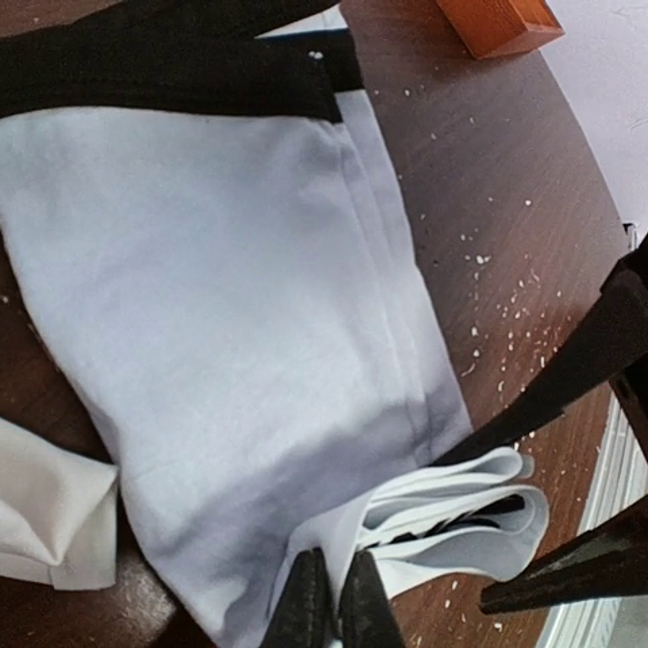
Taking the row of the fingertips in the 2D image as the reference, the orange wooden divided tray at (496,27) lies above it.
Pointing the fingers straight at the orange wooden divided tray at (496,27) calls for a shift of 11.5 centimetres to the right and 18.0 centimetres up.
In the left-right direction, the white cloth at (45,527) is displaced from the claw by 4.8 centimetres to the left.
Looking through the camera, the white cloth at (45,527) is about 6.1 centimetres away.
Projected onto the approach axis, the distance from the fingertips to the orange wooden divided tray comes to 27.1 centimetres.
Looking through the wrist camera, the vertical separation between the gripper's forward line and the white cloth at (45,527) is 3.2 centimetres up.
